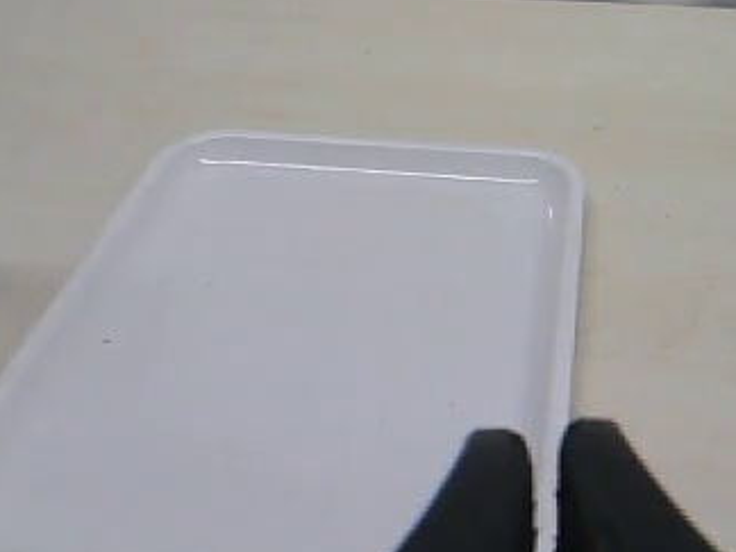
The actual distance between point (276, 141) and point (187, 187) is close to 2.0in.
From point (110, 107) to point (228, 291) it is 7.5in.
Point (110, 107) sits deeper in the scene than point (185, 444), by 8.4in.
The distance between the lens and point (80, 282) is 18.6in.
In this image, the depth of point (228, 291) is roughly 18.6in.
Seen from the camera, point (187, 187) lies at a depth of 21.3in.
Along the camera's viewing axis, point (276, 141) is 22.1in out.
